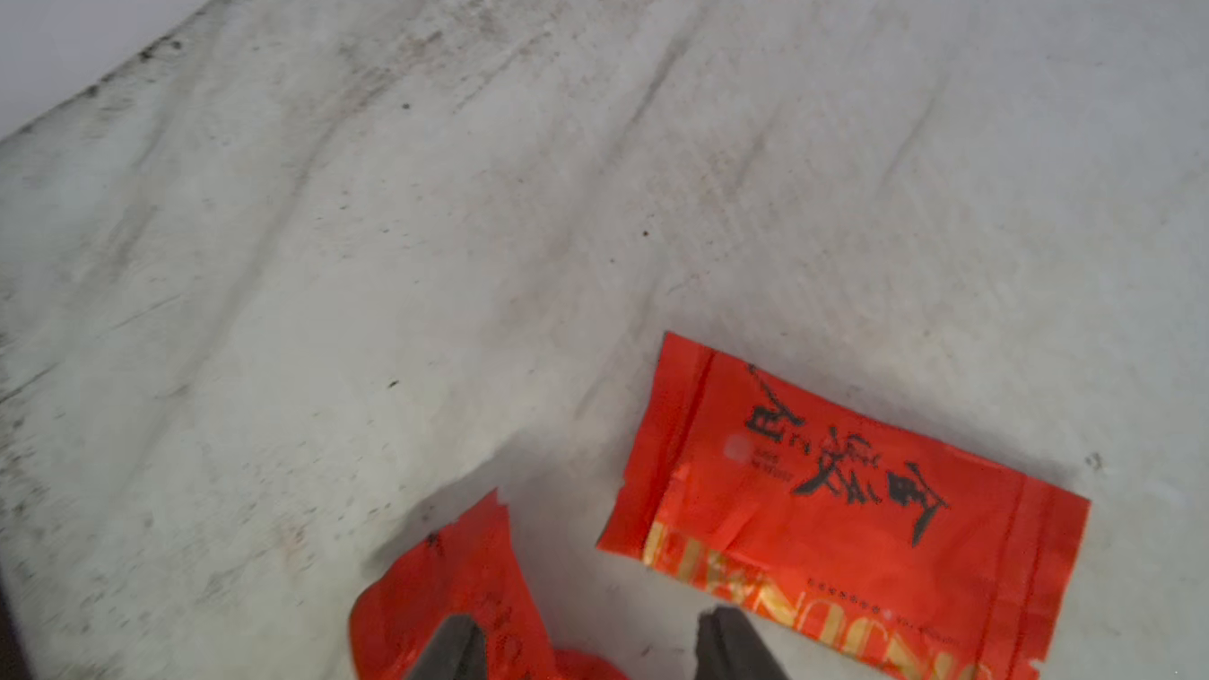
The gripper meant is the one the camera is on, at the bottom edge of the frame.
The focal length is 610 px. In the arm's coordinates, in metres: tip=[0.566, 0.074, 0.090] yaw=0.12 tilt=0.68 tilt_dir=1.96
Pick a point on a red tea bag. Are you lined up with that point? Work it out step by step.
Red tea bag: pixel (904, 549)
Where the gripper would land if it went straight down: (639, 561)
Offset right in the picture ≈ 0.064 m
Offset up in the picture ≈ 0.005 m
Picture right, in the arm's axes = (cos(yaw), sin(yaw)) = (cos(0.12), sin(0.12)) = (0.993, 0.120)
Picture up, in the arm's axes = (-sin(yaw), cos(yaw)) = (-0.120, 0.993)
Move = offset right × picture right + offset up × picture up = 0.064 × (0.993, 0.120) + 0.005 × (-0.120, 0.993) = (0.063, 0.013) m
New position = tip + move = (0.566, 0.074) + (0.063, 0.013) = (0.629, 0.087) m
Distance to move = √(0.063² + 0.013²) = 0.064 m
Lined up (within 0.02 m)? 0.064 ≥ 0.02, so no
